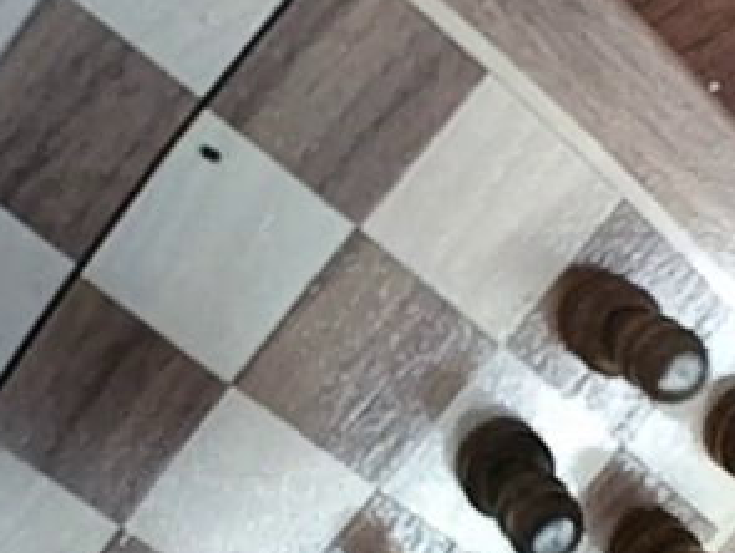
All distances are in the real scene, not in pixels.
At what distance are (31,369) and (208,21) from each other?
0.192 ft

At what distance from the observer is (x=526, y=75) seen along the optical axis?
123 mm

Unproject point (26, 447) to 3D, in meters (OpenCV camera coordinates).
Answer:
(-0.054, 0.026, 0.123)

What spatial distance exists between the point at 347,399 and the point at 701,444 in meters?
0.065

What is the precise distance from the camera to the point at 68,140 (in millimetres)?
116

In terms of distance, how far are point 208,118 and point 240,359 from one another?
0.036 meters

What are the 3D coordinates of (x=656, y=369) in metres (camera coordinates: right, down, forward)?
(0.039, 0.012, 0.108)

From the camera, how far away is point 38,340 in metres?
0.121

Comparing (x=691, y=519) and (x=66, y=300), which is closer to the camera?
(x=66, y=300)

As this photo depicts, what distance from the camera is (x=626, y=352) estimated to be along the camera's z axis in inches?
4.45

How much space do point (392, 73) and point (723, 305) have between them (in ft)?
0.224

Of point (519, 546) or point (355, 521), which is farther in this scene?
point (355, 521)

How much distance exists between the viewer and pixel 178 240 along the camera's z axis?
12.1 centimetres

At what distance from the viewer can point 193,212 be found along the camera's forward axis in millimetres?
121

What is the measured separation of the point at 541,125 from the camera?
0.125m

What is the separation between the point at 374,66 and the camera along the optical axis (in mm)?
120

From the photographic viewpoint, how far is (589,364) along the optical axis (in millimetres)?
127

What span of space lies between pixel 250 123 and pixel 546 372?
6.1 centimetres

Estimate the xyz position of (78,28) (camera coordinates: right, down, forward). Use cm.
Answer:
(-4.2, -3.6, 11.4)

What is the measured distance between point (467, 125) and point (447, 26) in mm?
15
